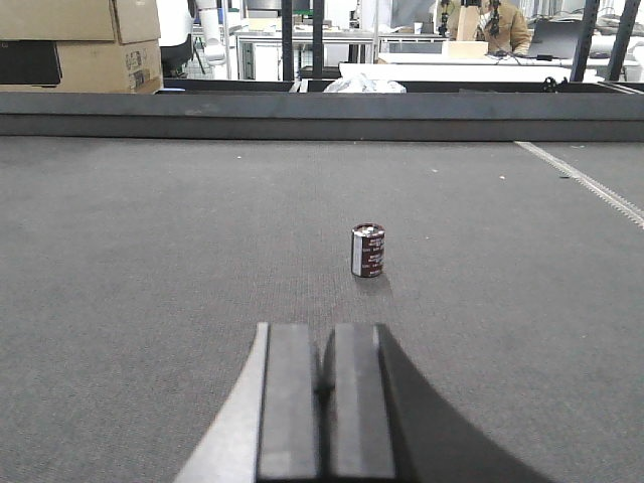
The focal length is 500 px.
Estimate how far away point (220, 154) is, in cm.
80.9
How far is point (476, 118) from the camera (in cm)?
90.7
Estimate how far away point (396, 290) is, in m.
0.440
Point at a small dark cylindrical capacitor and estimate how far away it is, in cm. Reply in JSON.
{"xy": [368, 251], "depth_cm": 44.3}
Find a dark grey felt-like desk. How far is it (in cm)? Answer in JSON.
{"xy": [141, 262], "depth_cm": 48.2}
